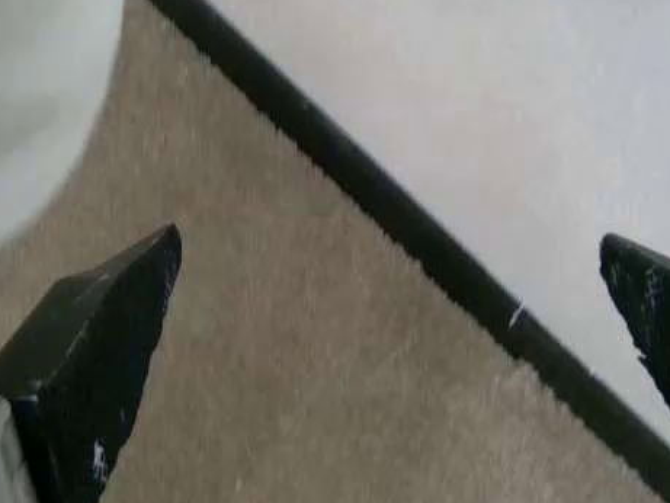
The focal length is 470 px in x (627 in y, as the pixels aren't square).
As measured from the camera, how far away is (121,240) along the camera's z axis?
40.1 centimetres

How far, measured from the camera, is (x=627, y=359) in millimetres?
369

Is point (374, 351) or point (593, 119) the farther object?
point (374, 351)

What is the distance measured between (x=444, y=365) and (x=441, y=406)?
0.094 ft

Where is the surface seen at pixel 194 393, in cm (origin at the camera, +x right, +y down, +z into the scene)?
(-11.3, 8.5, 38.2)

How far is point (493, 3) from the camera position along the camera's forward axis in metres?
0.26

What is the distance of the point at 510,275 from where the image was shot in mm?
391

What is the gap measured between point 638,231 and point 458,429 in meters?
0.20

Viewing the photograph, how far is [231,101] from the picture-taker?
46.5 centimetres

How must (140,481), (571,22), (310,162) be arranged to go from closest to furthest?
(571,22) < (140,481) < (310,162)

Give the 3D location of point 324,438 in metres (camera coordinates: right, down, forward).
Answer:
(-0.008, 0.116, 0.397)

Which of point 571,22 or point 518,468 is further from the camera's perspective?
point 518,468

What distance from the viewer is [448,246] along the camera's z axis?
1.381 ft

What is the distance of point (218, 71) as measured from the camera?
1.540 ft

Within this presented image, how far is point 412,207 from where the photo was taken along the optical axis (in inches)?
16.60

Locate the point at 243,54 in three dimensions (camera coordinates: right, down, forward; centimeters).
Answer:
(-8.6, -13.9, 43.9)

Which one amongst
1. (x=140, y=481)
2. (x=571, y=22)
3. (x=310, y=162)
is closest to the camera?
(x=571, y=22)

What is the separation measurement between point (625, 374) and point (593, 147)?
0.18 m

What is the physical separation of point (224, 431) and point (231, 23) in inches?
10.47

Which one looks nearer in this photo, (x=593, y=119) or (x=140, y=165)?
(x=593, y=119)

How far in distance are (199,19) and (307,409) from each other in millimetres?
290

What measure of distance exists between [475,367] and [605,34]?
267mm

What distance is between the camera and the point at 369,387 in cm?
42.0
